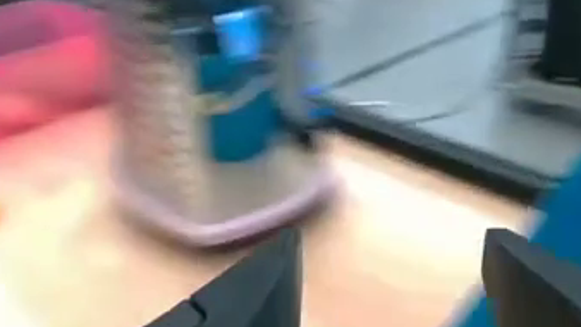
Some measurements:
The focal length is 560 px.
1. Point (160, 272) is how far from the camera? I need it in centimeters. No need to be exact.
32 cm or so.
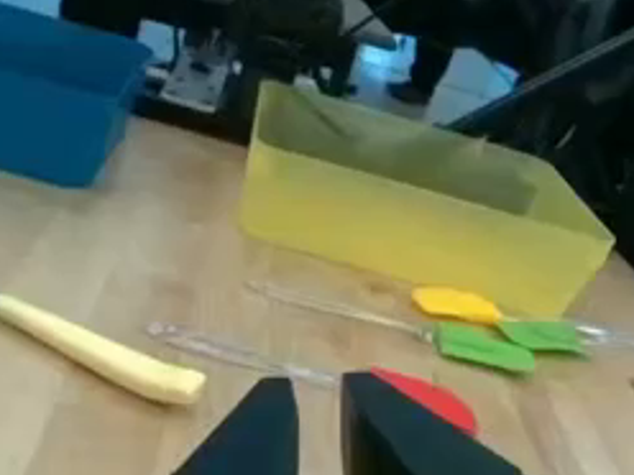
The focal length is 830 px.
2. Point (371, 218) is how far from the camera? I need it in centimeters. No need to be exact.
56 cm or so.
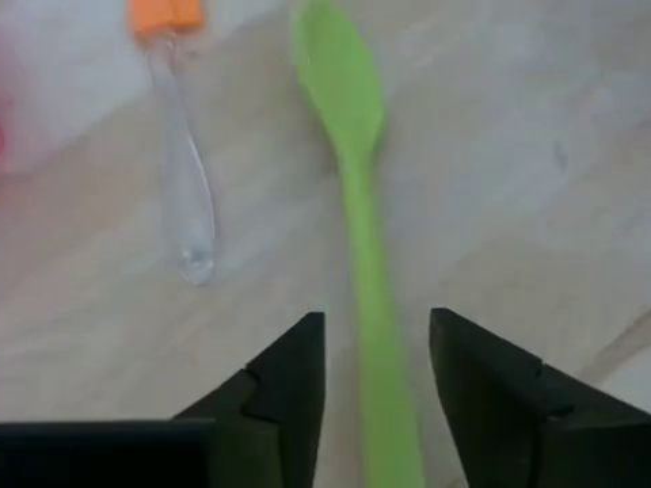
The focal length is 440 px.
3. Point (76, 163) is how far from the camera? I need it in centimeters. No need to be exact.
19 cm or so.
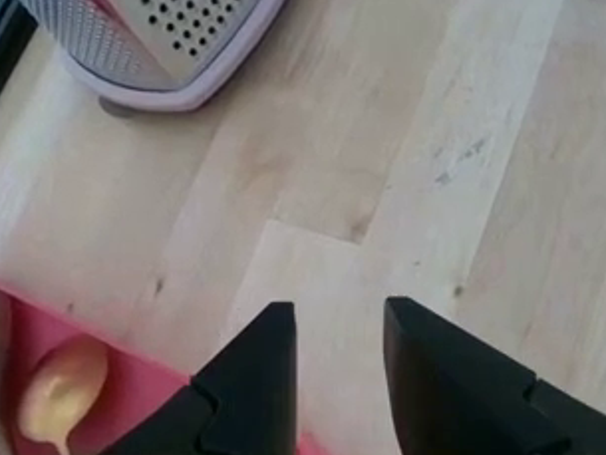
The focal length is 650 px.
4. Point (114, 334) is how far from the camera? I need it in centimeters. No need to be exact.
32 cm or so.
